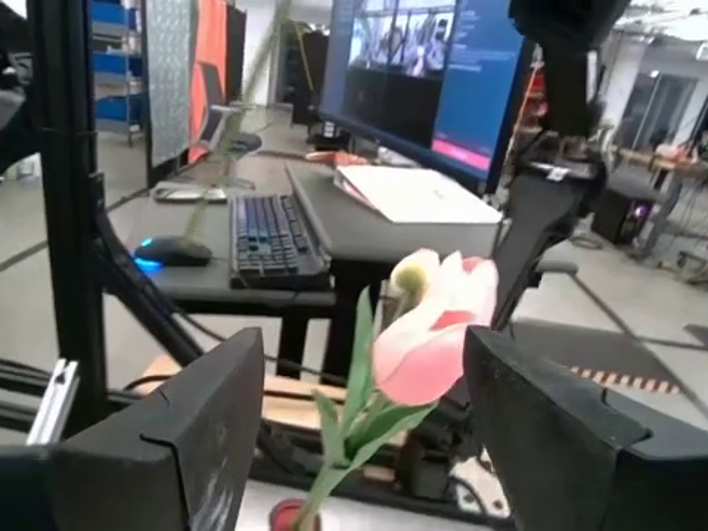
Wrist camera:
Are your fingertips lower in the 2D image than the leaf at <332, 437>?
No.
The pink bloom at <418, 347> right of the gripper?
Yes.
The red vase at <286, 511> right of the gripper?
No.
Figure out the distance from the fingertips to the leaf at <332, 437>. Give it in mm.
About 133 millimetres straight-line.
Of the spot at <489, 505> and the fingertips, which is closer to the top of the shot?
The fingertips are closer to the top edge than the spot at <489, 505>.
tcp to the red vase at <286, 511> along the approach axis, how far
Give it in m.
Close to 0.160 metres.
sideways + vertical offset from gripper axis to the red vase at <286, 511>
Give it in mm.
It's 35 millimetres to the left and 225 millimetres down in the gripper's frame.
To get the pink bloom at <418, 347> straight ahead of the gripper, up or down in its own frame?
It's down in the gripper's frame.
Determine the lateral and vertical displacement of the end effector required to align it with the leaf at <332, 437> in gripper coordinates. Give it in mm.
The sideways and vertical offset from the gripper's axis to the leaf at <332, 437> is 5 millimetres to the left and 100 millimetres down.
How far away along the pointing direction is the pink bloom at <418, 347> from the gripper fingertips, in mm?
Still 51 millimetres.
